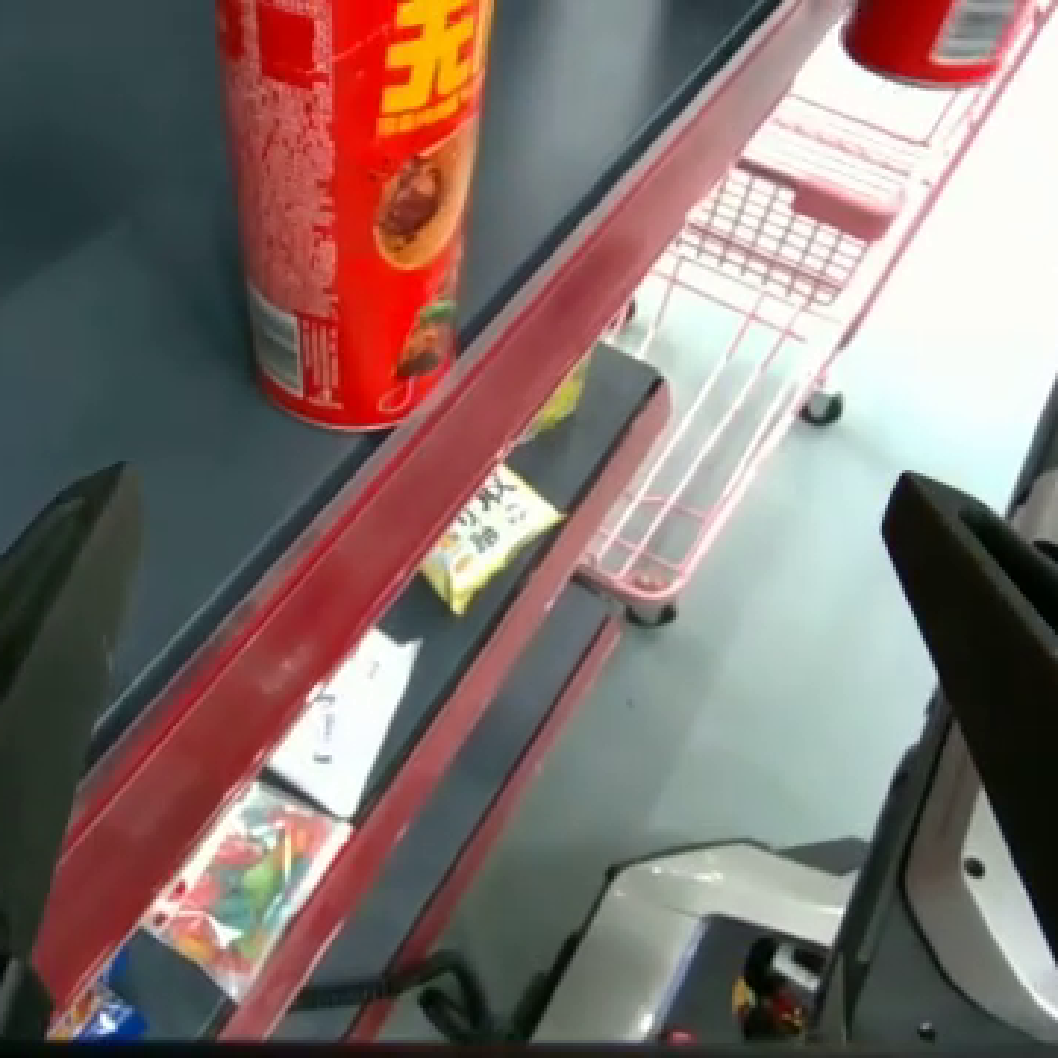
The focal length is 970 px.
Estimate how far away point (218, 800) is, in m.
0.274
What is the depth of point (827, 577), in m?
1.438
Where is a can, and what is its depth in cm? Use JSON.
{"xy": [348, 72], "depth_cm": 21.6}
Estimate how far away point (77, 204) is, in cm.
36.0
